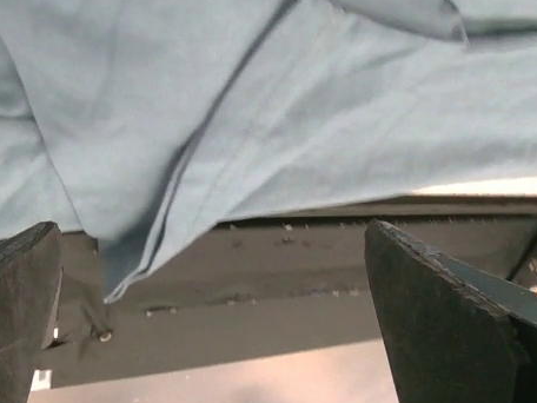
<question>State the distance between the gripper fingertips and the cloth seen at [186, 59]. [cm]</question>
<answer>About 10.6 centimeters.</answer>
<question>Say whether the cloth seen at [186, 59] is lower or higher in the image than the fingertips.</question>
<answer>Higher.</answer>
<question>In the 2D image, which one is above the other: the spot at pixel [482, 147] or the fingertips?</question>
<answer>The spot at pixel [482, 147].</answer>
